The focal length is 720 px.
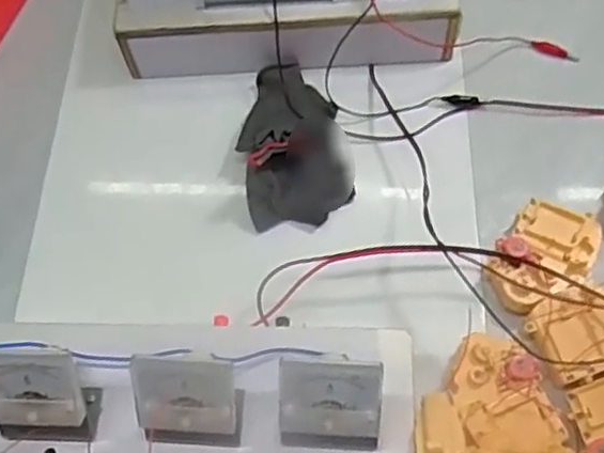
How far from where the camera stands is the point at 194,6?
667mm

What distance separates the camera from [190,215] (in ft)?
2.173

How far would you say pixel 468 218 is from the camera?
64.4cm

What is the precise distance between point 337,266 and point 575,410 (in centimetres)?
21.5

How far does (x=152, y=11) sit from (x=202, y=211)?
0.634ft

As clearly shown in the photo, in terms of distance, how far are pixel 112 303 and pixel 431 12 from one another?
384 mm

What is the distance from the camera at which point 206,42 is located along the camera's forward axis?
70.4cm

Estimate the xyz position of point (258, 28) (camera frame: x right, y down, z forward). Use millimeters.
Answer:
(-40, -183, 664)

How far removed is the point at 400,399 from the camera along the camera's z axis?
1.648 feet

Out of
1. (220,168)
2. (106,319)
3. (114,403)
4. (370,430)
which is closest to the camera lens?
(370,430)

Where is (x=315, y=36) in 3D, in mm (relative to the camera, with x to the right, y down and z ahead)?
(14, -186, 705)

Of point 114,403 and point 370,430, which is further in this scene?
point 114,403

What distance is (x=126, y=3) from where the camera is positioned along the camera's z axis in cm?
67.8

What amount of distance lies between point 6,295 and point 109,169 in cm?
15.0

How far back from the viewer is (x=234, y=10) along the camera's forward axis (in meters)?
0.663

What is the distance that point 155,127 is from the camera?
704 millimetres

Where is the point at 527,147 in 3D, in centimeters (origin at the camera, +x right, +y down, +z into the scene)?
(20.9, -7.3, 66.8)

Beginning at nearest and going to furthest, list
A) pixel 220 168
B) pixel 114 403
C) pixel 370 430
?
pixel 370 430 < pixel 114 403 < pixel 220 168

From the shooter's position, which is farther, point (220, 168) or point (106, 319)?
point (220, 168)

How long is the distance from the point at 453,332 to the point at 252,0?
13.69 inches

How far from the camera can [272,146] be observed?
62.3 cm

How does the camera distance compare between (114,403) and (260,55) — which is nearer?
(114,403)

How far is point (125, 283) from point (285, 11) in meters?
0.286
